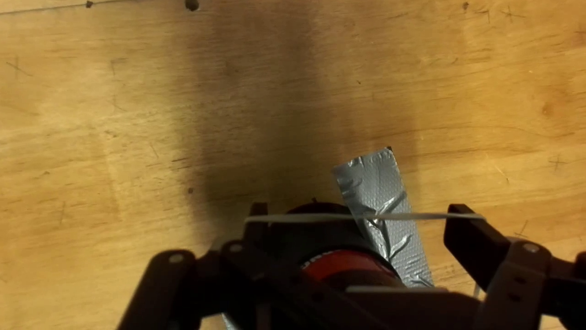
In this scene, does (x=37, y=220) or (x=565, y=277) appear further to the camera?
(x=37, y=220)

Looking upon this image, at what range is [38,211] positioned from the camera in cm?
23.8

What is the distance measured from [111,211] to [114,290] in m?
0.06

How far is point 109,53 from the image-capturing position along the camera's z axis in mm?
231

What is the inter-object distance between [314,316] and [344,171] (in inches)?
7.12

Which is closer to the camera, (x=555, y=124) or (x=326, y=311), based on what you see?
(x=326, y=311)

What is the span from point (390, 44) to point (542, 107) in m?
0.13

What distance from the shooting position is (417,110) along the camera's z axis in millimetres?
253

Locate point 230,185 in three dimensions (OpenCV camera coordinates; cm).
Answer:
(-4.6, 1.4, 24.8)

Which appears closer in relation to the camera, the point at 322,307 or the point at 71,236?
the point at 322,307

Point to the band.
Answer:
[339, 217]

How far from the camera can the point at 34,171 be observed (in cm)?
23.5

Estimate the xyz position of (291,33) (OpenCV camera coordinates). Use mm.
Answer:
(-1, -95, 239)

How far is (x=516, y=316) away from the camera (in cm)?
7.6

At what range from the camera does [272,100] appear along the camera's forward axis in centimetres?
24.3

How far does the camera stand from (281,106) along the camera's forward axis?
244 mm

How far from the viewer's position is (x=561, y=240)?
0.28 m

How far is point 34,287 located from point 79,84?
0.15m
